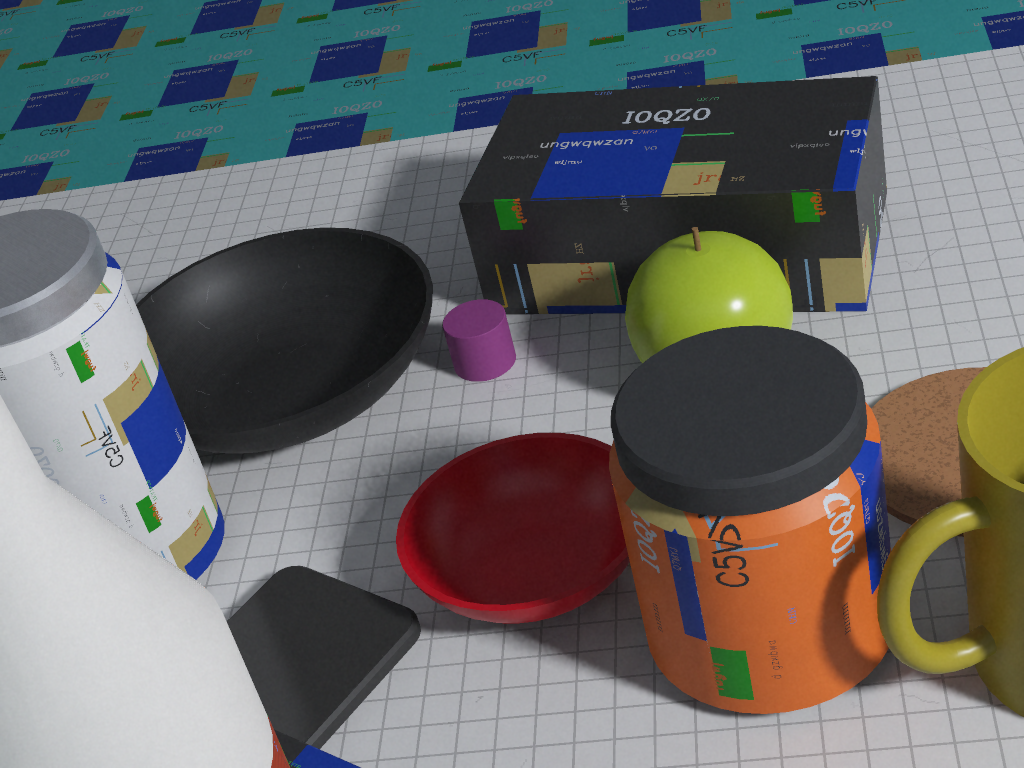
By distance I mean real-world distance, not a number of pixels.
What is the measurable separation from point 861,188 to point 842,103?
0.056 m

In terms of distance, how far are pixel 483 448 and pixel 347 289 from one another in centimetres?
16.4

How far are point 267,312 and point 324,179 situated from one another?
0.455 feet

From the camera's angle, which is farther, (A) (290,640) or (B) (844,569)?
(A) (290,640)

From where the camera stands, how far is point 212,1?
303.8cm

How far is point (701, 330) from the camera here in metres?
0.672

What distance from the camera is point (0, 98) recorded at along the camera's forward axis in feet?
9.498

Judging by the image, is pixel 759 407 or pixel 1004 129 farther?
pixel 1004 129

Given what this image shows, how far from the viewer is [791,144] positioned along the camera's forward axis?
2.410ft

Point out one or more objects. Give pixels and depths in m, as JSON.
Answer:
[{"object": "bowl", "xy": [516, 529], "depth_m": 0.665}, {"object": "jar", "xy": [753, 516], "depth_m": 0.518}]

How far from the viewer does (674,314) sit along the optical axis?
675 mm

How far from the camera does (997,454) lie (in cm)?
55.5

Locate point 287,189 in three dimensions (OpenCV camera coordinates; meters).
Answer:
(-0.122, -0.106, 0.925)

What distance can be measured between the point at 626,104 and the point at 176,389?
0.806 ft

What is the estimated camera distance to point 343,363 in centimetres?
77.8

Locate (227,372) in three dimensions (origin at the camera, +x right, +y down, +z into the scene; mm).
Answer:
(-132, -5, 791)

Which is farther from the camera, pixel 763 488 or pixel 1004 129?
pixel 1004 129

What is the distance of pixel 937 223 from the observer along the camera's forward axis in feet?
2.548
